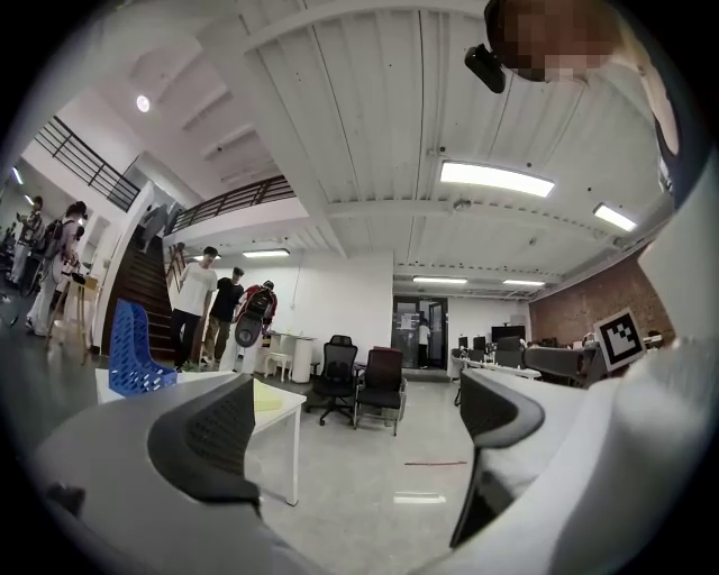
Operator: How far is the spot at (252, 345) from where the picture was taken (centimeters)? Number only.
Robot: 192.4
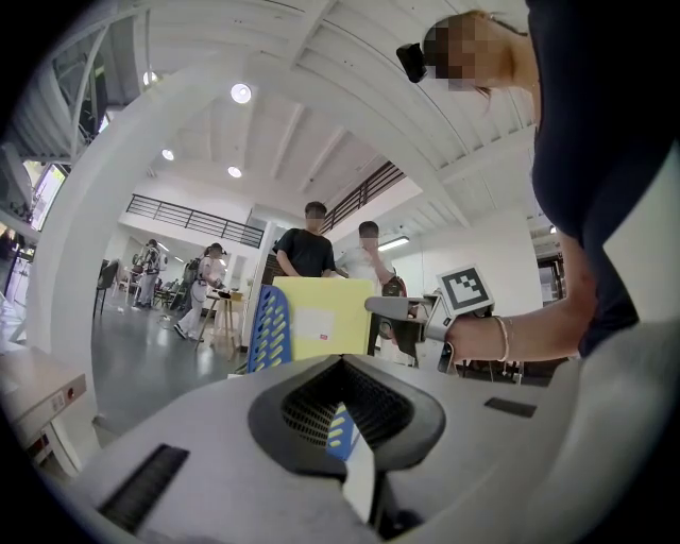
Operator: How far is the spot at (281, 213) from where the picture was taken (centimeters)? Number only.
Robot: 721.0
